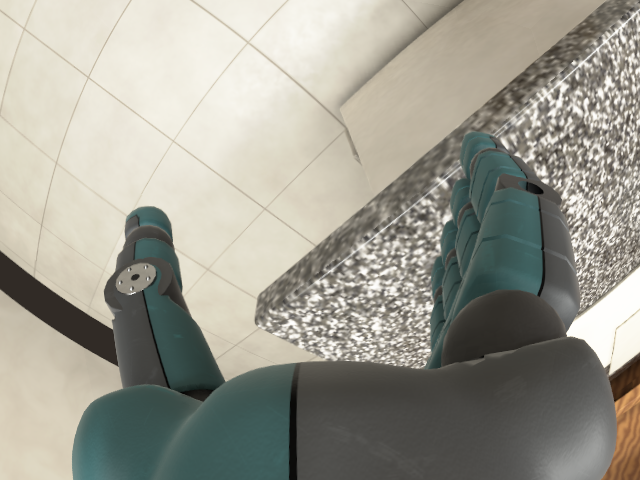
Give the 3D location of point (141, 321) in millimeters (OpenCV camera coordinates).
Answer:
(-60, 27, 90)

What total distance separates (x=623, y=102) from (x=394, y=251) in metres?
0.282

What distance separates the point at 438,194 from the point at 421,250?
0.058m

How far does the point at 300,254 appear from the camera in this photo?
137.4 centimetres

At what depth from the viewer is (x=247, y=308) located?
5.203 feet

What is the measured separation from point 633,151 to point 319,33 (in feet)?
2.974

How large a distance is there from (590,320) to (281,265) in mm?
1212

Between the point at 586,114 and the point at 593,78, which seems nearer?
the point at 593,78

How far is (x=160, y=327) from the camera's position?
0.090 metres

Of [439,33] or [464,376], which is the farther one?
[439,33]

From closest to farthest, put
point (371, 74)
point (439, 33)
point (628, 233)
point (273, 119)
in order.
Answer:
point (628, 233), point (439, 33), point (371, 74), point (273, 119)

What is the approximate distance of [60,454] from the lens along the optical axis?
123.5cm

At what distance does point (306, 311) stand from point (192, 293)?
4.498 ft

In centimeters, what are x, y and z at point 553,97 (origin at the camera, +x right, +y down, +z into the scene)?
(18.8, -11.5, 18.4)

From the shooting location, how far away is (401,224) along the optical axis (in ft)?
0.838

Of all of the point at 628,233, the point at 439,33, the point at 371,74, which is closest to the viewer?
the point at 628,233

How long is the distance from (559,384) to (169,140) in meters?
1.219

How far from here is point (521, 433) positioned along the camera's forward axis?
2.7cm

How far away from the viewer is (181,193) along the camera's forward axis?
1.162 metres

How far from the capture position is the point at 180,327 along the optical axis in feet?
0.310

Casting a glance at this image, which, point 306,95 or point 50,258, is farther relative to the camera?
point 50,258

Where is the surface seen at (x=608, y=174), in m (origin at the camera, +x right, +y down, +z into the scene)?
(0.304, -0.069, 0.224)

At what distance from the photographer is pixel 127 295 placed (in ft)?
0.328
